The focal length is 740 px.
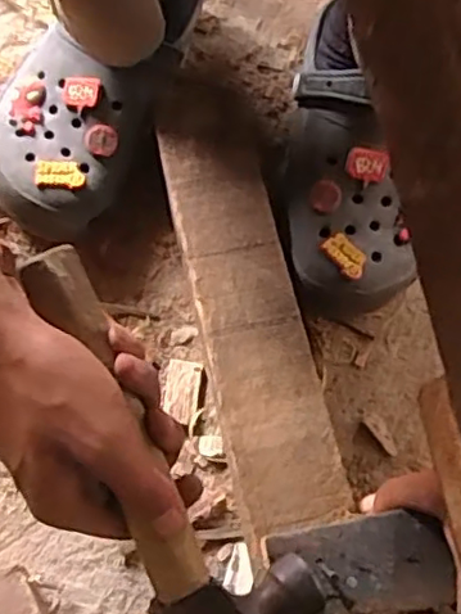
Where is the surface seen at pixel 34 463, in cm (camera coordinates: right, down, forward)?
(-8.0, 6.4, 29.6)

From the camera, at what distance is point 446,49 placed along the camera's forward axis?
0.14 meters

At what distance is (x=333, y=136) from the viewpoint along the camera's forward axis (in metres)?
0.49

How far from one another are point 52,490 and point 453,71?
0.23 m

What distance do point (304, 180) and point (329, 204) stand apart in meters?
0.03

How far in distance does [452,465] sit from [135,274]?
1.245 ft

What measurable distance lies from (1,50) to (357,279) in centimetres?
33.6

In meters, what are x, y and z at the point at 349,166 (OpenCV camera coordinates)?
(0.077, -0.091, 0.488)

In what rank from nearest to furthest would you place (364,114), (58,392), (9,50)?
1. (58,392)
2. (364,114)
3. (9,50)

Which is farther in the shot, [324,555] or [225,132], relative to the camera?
[225,132]

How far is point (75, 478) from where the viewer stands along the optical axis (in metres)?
0.30

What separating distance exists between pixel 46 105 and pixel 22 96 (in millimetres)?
19

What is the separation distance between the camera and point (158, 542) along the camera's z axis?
323mm

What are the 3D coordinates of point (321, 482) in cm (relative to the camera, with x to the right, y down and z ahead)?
(5.3, 10.2, 43.0)

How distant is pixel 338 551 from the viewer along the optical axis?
1.300ft

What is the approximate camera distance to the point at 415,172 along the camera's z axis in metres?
0.16

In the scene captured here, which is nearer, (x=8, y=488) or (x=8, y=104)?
(x=8, y=488)

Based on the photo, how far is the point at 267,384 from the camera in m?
0.45

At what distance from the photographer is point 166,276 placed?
518 millimetres

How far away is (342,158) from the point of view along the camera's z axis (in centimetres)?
49.0

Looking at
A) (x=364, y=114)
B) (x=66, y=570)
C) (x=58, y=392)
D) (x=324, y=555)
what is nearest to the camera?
(x=58, y=392)

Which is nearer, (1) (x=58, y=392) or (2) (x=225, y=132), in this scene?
(1) (x=58, y=392)

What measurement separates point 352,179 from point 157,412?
22.7cm
